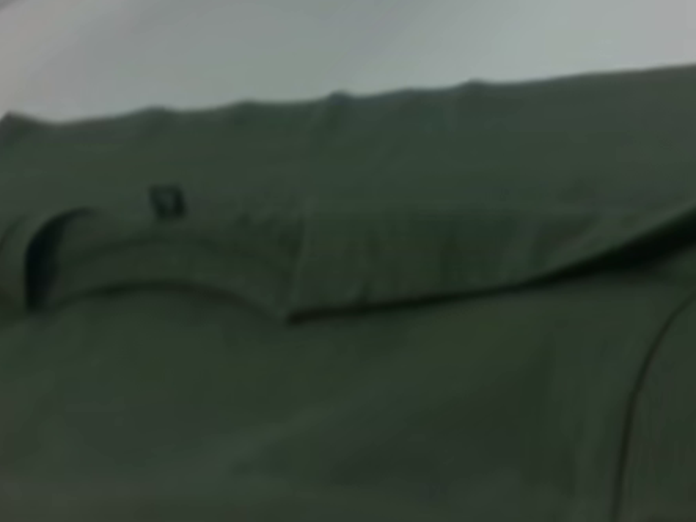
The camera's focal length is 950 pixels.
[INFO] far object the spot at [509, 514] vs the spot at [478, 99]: the spot at [478, 99]
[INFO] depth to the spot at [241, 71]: 67cm
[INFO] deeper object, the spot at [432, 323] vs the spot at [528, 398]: the spot at [432, 323]
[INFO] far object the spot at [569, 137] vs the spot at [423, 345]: the spot at [569, 137]
